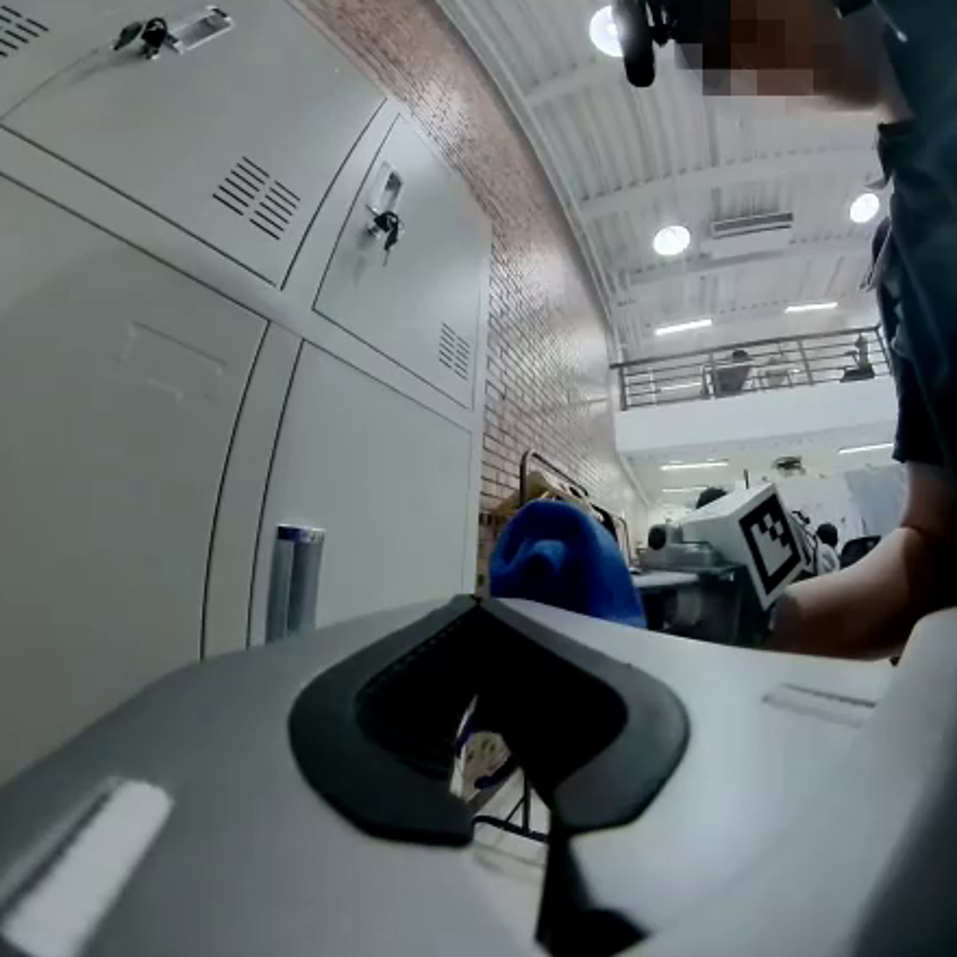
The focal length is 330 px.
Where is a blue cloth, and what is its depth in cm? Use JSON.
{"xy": [562, 560], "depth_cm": 14.5}
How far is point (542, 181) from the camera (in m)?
2.972
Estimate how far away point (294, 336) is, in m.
0.239
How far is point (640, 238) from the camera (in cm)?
374.0
